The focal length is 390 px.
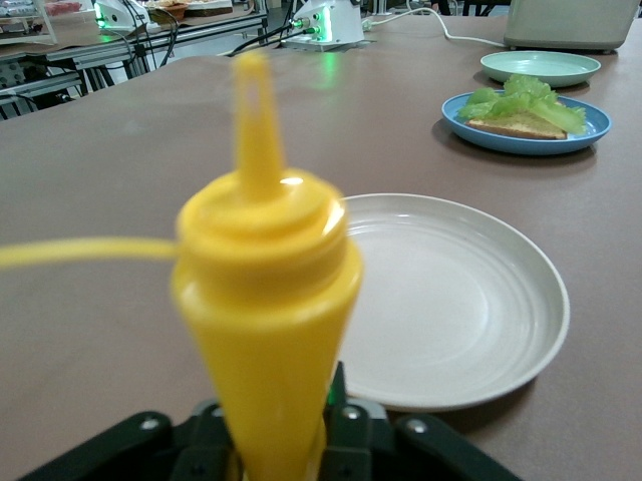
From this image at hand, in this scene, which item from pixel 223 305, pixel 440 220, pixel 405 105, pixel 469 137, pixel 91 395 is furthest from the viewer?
pixel 405 105

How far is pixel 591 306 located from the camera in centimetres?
25.7

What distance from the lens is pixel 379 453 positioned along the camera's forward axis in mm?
102

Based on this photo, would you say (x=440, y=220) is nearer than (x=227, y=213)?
No

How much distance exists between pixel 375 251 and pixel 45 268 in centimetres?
26.7

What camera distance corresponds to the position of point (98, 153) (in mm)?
500

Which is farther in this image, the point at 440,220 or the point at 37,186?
the point at 37,186

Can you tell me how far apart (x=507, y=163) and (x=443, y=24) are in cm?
102.6

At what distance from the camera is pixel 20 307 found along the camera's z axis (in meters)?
0.276

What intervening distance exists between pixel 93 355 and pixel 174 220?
0.502ft

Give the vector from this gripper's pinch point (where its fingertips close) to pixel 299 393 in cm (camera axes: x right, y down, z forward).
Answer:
(0.5, -2.4, -7.4)

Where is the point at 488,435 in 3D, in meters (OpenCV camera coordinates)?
(0.082, 0.096, 0.191)

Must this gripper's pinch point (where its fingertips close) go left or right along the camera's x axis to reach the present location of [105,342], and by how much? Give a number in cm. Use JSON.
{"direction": "left", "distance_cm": 12.9}

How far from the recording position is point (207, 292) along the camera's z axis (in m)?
0.076

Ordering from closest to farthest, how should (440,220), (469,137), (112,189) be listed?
(440,220) < (112,189) < (469,137)

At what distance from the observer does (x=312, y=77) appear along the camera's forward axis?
77.3 cm

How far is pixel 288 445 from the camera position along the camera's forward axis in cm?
10.2

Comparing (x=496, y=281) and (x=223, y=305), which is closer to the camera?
(x=223, y=305)

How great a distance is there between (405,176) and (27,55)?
53.45 inches

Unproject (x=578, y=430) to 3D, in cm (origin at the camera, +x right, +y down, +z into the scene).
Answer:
(12.7, 9.4, 19.1)

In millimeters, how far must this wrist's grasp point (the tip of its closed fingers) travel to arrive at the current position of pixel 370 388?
53

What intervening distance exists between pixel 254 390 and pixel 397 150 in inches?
16.77

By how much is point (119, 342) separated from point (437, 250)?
0.766 ft

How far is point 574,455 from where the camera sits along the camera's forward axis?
18.2 cm

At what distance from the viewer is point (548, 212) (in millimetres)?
351

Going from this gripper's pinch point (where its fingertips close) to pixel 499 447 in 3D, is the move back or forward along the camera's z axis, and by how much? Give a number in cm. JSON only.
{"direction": "forward", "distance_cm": 2.2}

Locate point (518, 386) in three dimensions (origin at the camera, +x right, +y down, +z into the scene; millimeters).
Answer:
(92, 68, 182)
